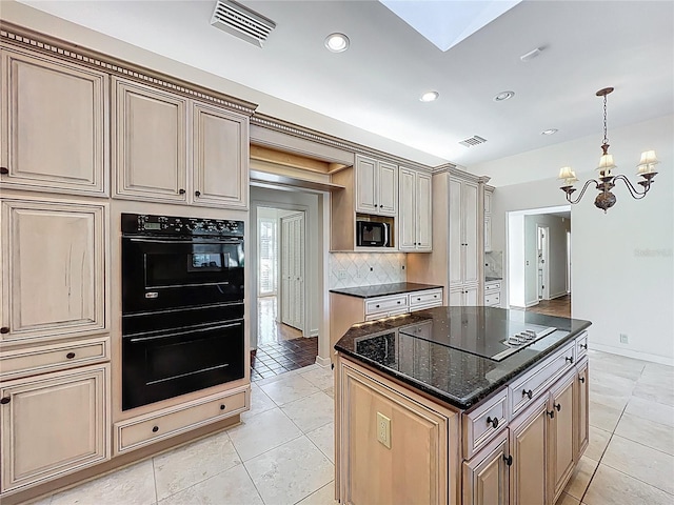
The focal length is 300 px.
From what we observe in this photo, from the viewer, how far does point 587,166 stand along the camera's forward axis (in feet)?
14.2

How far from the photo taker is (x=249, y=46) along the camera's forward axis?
238 centimetres

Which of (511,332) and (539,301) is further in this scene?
(539,301)

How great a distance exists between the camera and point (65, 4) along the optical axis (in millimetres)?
1994

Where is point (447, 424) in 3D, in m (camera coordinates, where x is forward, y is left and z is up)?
(0.98, -0.36, -0.57)

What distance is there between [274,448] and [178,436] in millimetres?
693

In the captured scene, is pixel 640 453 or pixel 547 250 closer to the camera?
pixel 640 453

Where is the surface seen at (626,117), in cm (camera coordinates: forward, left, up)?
(370, -361, 169)

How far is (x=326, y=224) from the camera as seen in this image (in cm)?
367

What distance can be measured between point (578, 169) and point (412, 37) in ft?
12.3

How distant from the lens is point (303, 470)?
6.25ft

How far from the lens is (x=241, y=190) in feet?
7.55

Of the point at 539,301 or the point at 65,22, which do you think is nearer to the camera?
the point at 65,22

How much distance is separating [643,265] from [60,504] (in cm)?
602

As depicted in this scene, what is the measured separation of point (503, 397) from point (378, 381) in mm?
475

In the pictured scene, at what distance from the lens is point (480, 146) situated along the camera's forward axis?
15.3 feet

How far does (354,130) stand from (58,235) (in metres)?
3.29

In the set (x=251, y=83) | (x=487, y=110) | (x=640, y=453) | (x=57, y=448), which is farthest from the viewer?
(x=487, y=110)

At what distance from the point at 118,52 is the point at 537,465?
3.79 metres

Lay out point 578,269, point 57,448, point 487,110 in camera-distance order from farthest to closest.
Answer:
point 578,269 > point 487,110 > point 57,448

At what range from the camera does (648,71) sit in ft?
8.91

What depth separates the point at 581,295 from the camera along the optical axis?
4336 mm

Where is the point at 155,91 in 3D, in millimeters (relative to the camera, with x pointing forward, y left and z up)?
(1935, 1187, 1056)
